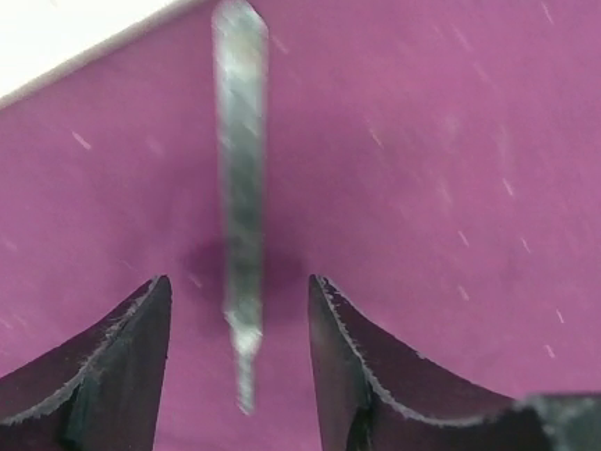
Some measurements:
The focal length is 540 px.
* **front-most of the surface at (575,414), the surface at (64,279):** the surface at (575,414)
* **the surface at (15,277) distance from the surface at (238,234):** 0.069 m
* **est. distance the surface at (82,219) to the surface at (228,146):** 0.048 m
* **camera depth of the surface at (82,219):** 0.153 m
